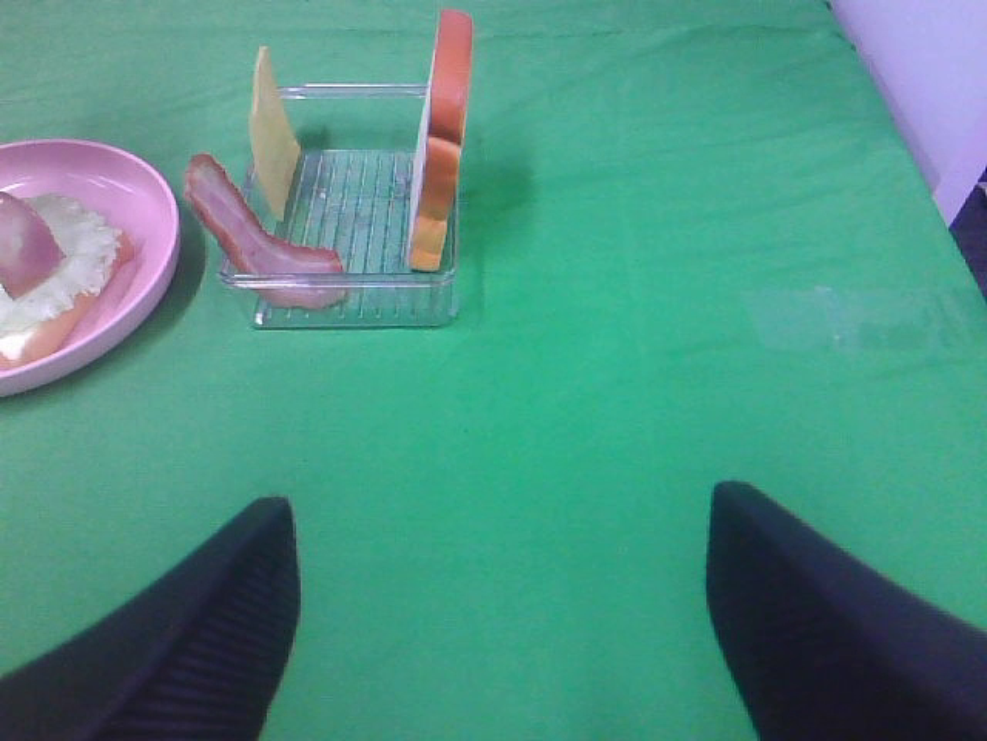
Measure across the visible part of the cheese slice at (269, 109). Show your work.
Real span ≈ 10.3 cm
Endpoints: (260, 48), (285, 208)
Span in the image = √((285 - 260)² + (208 - 48)²) = 162 px
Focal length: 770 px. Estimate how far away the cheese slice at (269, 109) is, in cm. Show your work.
Distance = focal length × real span / span in the image = 770 × 10.3 / 162 = 49.0 cm
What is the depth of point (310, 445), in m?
0.412
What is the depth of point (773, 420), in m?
0.423
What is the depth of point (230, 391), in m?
0.435
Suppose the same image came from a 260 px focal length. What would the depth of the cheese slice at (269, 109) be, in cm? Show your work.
Distance = focal length × real span / span in the image = 260 × 10.3 / 162 = 16.5 cm
